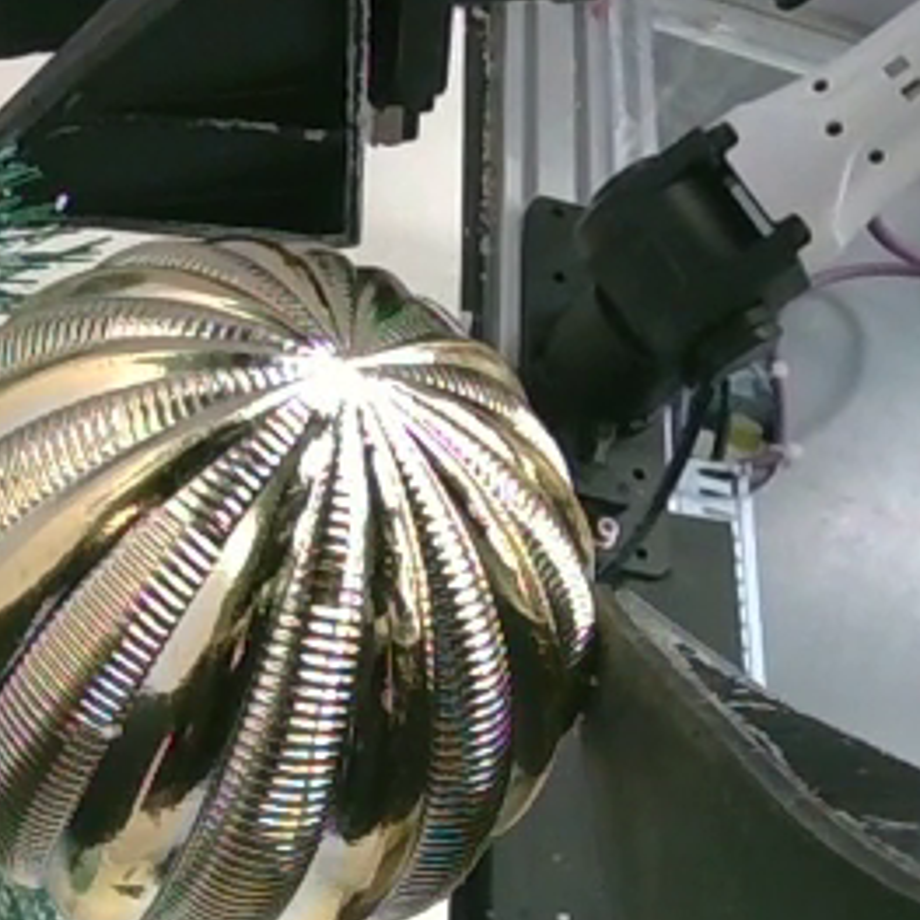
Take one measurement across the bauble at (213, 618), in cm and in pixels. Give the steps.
Actual span ≈ 7.3 cm
Endpoints: (3, 876), (457, 321)
Span in pixels = √((457 - 3)² + (876 - 321)²) = 717 px
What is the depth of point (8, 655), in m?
0.126
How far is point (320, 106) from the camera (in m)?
0.256
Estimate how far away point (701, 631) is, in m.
0.604
